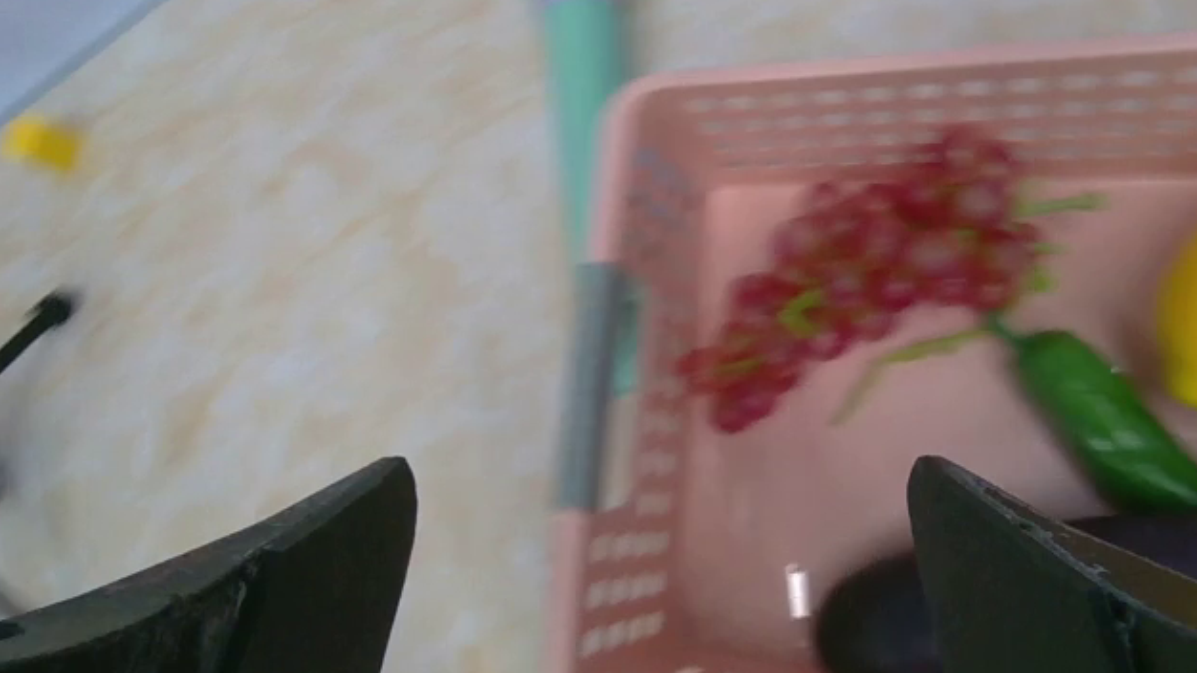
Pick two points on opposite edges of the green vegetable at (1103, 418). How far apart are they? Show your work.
Physical size ≈ 2.8 cm
Endpoints: (1068, 450), (1135, 390)
Size in pixels = √((1135 - 1068)² + (450 - 390)²) = 90 px
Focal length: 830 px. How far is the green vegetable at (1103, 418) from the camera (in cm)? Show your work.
Distance from the camera = focal length × physical size / size in pixels = 830 × 2.8 / 90 = 25.8 cm
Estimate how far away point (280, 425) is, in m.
0.406
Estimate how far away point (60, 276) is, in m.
0.476
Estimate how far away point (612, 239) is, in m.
0.270
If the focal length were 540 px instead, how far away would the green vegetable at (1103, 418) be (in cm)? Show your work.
Distance from the camera = focal length × physical size / size in pixels = 540 × 2.8 / 90 = 16.8 cm
